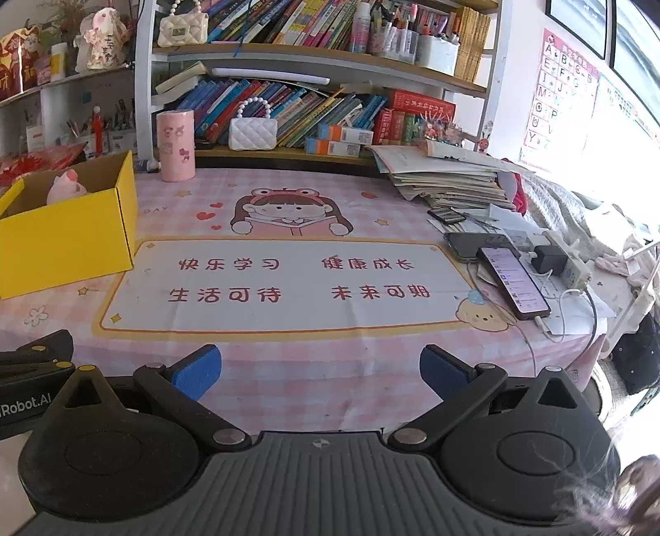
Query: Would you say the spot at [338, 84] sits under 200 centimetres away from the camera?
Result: yes
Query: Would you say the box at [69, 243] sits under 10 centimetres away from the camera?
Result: no
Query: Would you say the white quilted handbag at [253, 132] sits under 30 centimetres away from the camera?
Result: no
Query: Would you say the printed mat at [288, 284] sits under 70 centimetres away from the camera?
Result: yes
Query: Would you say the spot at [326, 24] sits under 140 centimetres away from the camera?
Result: yes
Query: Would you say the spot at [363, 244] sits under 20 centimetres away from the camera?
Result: no
